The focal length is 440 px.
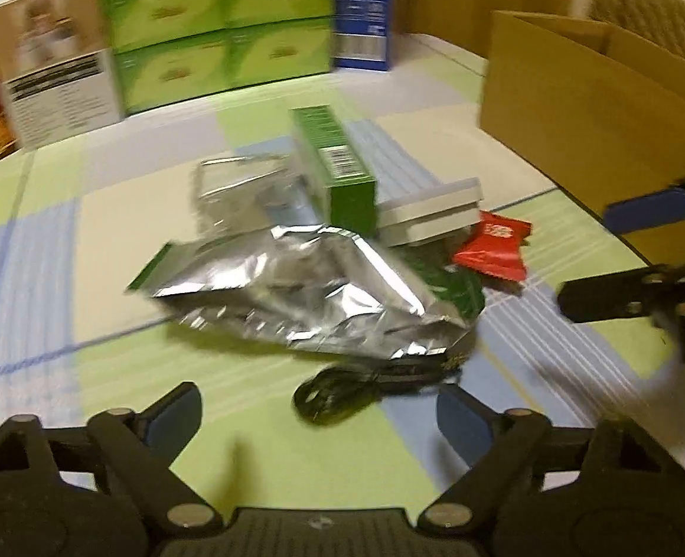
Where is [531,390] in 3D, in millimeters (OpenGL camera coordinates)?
(100, -59, -213)

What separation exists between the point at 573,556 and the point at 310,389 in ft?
0.534

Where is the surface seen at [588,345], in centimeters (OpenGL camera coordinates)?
(14.8, -3.9, -23.3)

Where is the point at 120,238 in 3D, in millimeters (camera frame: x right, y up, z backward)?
(-160, 30, -290)

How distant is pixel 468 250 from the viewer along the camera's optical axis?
26.5 cm

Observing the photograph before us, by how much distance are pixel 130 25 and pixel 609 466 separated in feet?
1.644

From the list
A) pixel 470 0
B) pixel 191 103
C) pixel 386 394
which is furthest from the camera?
pixel 470 0

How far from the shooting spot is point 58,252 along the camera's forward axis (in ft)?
0.912

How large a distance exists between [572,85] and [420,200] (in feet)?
0.602

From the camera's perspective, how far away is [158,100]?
442 mm

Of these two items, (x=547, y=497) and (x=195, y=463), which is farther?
(x=195, y=463)

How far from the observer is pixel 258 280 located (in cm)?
21.5

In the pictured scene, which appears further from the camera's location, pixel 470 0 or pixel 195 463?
pixel 470 0

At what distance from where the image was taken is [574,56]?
278 mm

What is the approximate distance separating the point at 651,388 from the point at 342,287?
19.3cm

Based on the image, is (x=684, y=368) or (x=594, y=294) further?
(x=684, y=368)

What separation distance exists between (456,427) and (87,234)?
0.962ft

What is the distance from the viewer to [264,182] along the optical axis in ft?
0.936

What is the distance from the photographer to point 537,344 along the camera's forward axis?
0.234 m

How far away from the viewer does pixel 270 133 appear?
1.305 feet

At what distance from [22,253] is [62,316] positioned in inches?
3.60

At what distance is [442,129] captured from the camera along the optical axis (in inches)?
16.33

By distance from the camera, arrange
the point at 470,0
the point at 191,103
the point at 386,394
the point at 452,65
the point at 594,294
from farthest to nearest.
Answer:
the point at 470,0, the point at 452,65, the point at 191,103, the point at 386,394, the point at 594,294
